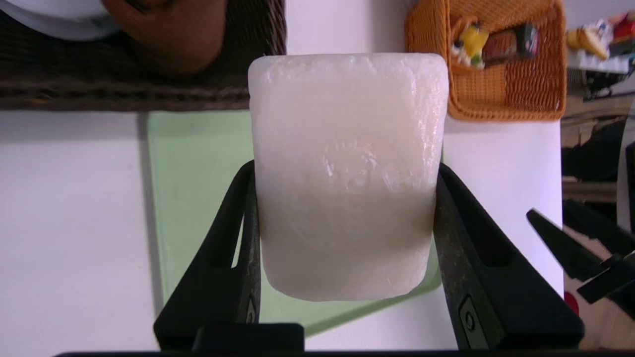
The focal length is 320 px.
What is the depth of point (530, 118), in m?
0.484
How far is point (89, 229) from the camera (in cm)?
26.6
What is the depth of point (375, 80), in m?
0.089
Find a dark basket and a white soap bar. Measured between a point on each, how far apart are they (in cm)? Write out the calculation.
Dark basket: pixel (89, 67), depth: about 25.5 cm
White soap bar: pixel (347, 108), depth: about 9.1 cm
Offset across the image: about 20.2 cm
Depth offset = 25.5 - 9.1 = 16.4 cm
Total distance = sqrt(offset across the image^2 + depth offset^2) = sqrt(20.2^2 + 16.4^2) = 26.0 cm
